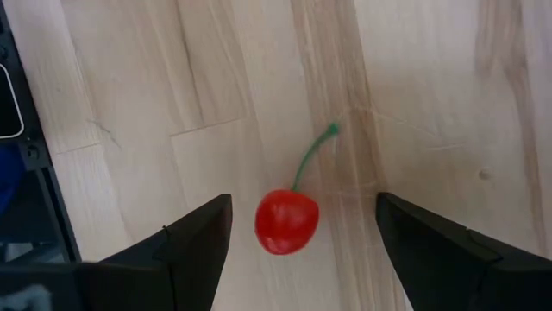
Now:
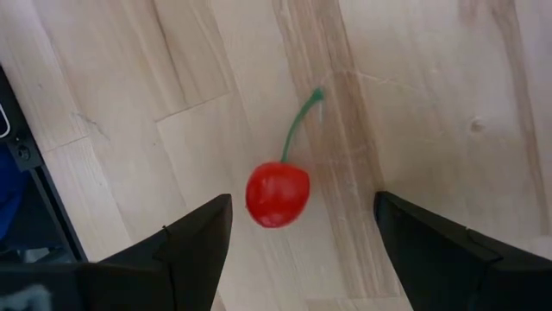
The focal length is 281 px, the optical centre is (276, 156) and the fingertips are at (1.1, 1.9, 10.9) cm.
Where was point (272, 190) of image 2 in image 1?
[282, 218]
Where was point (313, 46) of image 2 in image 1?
[333, 83]
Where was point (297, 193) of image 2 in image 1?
[306, 222]
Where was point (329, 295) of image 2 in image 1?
out of view
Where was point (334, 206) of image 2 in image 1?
[339, 236]
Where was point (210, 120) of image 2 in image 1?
[225, 141]
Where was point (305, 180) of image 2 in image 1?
[314, 210]
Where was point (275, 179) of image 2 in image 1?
[285, 207]
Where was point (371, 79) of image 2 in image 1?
[386, 120]
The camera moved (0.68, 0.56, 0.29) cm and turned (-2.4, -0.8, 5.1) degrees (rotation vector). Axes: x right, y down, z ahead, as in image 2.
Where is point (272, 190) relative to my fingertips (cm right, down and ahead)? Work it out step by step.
Match in image 1: (282, 218)
Lens distortion: small
Corrected for the turn = (282, 218) rotated by (2.4, 0.8, -5.1) degrees = (291, 205)
Parallax in x = 291 - 272 = 19 px
Pixels from centre = 291 - 276 = 15 px
Depth = (focal length · move right - pixels from centre · move ahead) / parallax = (281 · 0.68 - 15 · 0.29) / 19 = (191.08 - 4.35) / 19 = 186.73 / 19 = 9.8 cm
Right of the camera = (x - centre x) · depth / focal length = (272 - 276) · 9.8 / 281 = -0.1 cm
Down from the camera = (y - centre y) · depth / focal length = (190 - 156) · 9.8 / 281 = 1.2 cm
Offset = (right, down, depth) - fingertips = (-0.1, 1.2, 9.8) - (1.1, 1.9, 10.9) = (-1.2, -0.7, -1.1) cm
Between the fingers? maybe
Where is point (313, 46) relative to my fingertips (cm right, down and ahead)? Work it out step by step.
Match in image 1: (333, 83)
Lens distortion: small
Corrected for the turn = (333, 83) rotated by (2.4, 0.8, -5.1) degrees = (330, 65)
Parallax in y = 65 - 46 = 19 px
Pixels from centre = 65 - 156 = -91 px
Depth = (focal length · move down - pixels from centre · move ahead) / parallax = (281 · 0.56 - (-91) · 0.29) / 19 = (157.36 - (-26.39)) / 19 = 183.75 / 19 = 9.7 cm
Right of the camera = (x - centre x) · depth / focal length = (313 - 276) · 9.7 / 281 = 1.3 cm
Down from the camera = (y - centre y) · depth / focal length = (46 - 156) · 9.7 / 281 = -3.8 cm
Offset = (right, down, depth) - fingertips = (1.3, -3.8, 9.7) - (1.1, 1.9, 10.9) = (0.2, -5.7, -1.2) cm
Between the fingers? no
